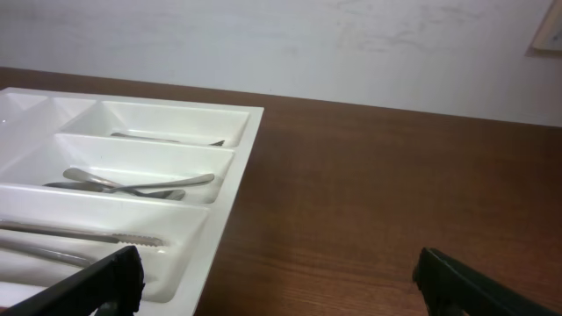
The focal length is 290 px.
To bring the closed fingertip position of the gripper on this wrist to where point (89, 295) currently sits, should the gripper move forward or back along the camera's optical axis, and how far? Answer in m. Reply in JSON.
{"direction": "back", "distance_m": 0.025}

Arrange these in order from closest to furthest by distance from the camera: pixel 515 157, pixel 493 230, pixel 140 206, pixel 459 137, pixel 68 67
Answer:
1. pixel 140 206
2. pixel 493 230
3. pixel 515 157
4. pixel 459 137
5. pixel 68 67

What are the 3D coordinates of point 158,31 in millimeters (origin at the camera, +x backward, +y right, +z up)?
(-591, -251, 263)

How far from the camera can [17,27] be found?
2.092 feet

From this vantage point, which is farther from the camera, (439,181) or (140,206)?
(439,181)

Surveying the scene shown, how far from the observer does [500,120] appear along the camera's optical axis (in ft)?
1.859

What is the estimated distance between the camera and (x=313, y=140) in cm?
47.0

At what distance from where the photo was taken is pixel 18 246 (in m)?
0.282

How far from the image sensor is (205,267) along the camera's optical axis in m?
0.223

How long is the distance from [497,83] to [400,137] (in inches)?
9.28

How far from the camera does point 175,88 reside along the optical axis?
63.3 centimetres

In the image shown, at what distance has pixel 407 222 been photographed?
33.3 cm

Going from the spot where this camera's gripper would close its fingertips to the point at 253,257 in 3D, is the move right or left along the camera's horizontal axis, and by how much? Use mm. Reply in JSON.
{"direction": "left", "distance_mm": 25}

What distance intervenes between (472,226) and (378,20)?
0.381m

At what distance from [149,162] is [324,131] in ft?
0.934

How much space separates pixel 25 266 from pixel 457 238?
44.0cm

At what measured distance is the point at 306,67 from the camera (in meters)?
0.583

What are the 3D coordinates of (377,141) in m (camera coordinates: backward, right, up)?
(-0.476, 0.165, 0.025)

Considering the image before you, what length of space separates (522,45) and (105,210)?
690 mm

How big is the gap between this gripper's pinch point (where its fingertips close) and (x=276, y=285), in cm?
18.7

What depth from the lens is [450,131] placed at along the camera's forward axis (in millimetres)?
520

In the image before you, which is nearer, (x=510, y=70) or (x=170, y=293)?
(x=170, y=293)

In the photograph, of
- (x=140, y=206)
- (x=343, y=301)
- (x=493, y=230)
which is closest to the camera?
(x=343, y=301)

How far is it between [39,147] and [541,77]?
2.685 ft

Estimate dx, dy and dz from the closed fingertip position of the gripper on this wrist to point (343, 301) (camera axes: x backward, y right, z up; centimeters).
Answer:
(-15.8, 5.8, -9.4)

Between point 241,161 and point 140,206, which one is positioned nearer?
point 140,206

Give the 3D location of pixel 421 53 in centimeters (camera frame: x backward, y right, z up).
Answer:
(-53.5, 27.0, 19.5)
